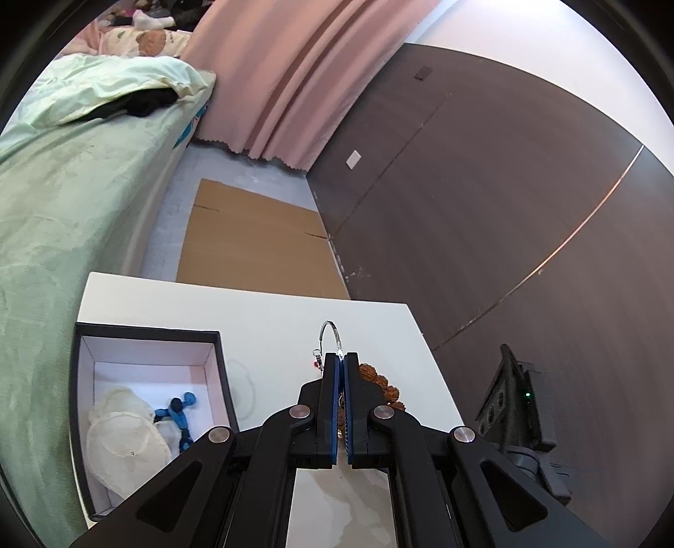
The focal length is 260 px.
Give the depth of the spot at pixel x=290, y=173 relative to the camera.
roughly 1579 mm
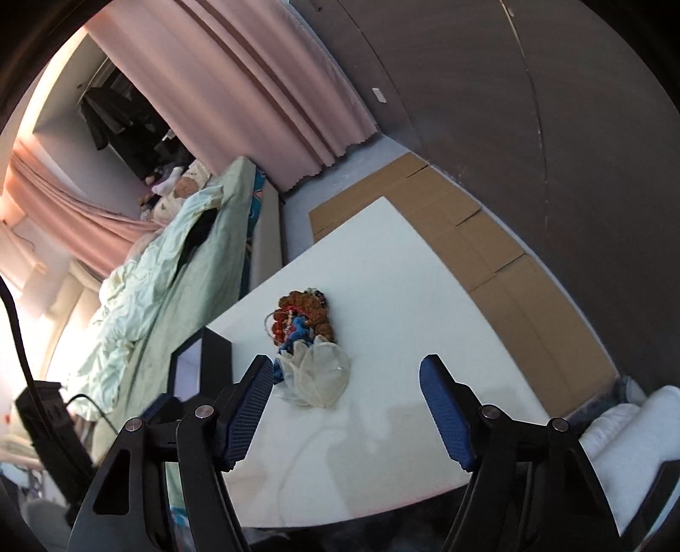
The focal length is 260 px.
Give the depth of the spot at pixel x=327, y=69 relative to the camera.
roughly 1125 mm
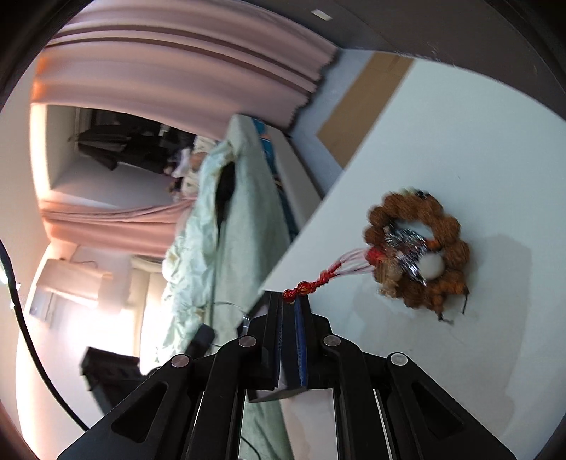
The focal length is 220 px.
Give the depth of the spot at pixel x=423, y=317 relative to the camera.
roughly 135 mm
